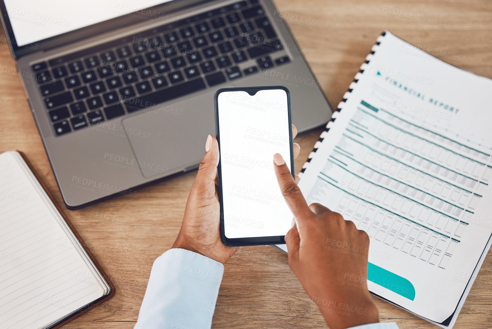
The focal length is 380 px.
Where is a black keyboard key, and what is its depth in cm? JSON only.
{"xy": [166, 94], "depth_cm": 42.5}
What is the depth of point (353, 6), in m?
0.495
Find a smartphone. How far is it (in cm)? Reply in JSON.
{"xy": [253, 163], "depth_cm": 36.7}
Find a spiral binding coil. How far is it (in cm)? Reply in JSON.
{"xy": [342, 101], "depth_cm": 42.8}
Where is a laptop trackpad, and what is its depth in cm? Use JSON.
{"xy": [171, 135], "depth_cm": 41.3}
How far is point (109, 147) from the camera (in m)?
0.409
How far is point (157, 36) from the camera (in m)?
0.439
